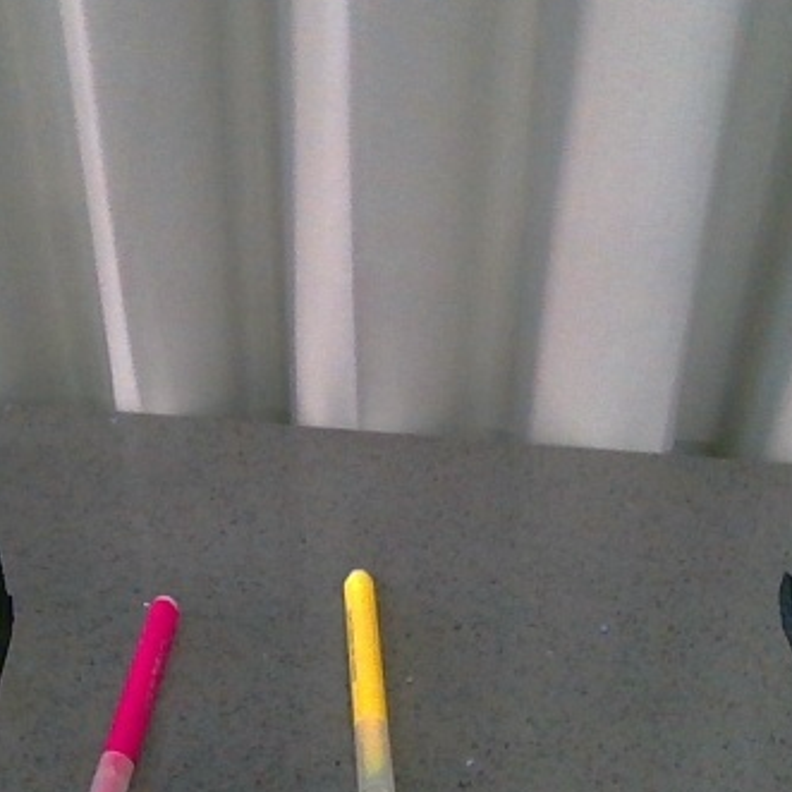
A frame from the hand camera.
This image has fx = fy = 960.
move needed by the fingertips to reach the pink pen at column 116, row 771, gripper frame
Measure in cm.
left 9.0; down 28.9; forward 18.8
